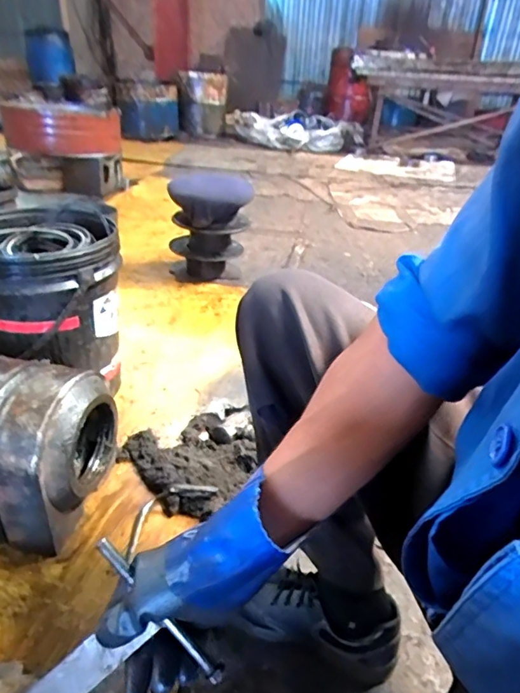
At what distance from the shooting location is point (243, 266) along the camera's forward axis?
6.609ft

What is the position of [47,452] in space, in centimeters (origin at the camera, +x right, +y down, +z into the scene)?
(-29.4, 14.7, 66.8)

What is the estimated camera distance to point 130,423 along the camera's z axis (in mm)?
1031

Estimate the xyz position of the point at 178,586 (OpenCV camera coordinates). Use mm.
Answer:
(-65, 191, 384)

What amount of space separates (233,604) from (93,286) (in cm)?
69.8

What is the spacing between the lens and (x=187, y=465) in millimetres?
885

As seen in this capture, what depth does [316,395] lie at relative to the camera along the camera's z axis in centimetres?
42.8

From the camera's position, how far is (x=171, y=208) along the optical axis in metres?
2.772

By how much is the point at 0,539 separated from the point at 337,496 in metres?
0.616

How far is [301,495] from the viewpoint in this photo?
0.397 meters

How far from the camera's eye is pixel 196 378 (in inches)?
47.21

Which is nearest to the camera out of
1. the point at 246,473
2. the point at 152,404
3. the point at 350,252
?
the point at 246,473

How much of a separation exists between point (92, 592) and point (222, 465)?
0.980 ft

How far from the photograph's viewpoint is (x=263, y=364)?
0.522 meters

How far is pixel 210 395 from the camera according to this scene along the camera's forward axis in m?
1.150

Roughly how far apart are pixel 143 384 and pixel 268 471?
82.9 centimetres

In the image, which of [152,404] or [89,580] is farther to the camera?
[152,404]

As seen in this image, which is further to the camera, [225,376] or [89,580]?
[225,376]

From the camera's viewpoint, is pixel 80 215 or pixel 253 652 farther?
pixel 80 215

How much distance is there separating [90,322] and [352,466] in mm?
724

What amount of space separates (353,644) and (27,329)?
75.2cm

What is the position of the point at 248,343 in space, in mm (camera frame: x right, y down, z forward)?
(-12, -4, 539)

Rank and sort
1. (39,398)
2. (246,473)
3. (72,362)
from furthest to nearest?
(72,362) → (246,473) → (39,398)
